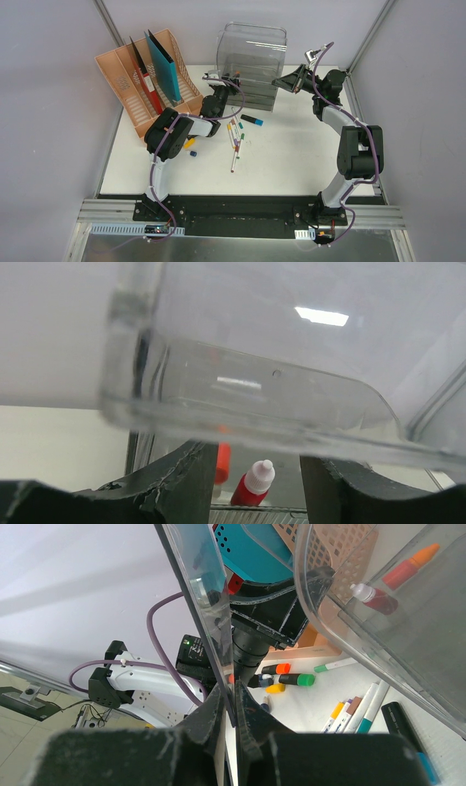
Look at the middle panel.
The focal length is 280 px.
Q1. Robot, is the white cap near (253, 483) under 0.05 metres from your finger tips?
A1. yes

